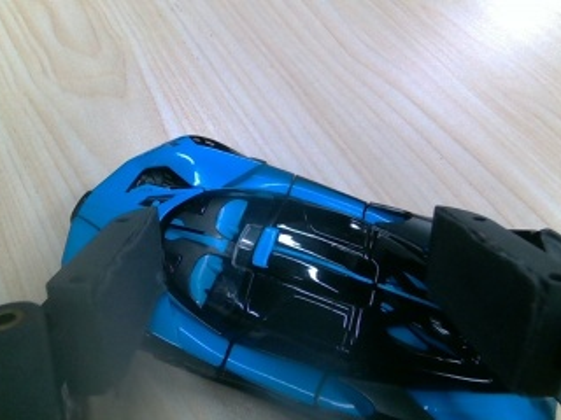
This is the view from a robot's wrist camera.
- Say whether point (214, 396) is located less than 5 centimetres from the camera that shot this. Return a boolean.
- false
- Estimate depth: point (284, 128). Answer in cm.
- Close to 16.3 centimetres.
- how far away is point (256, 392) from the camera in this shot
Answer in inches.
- It's roughly 3.9 inches from the lens.
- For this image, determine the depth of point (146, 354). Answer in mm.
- That's 114 millimetres.
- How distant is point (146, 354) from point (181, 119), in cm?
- That's roughly 9.4 centimetres.
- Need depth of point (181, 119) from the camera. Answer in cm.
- 15.9 centimetres or so.
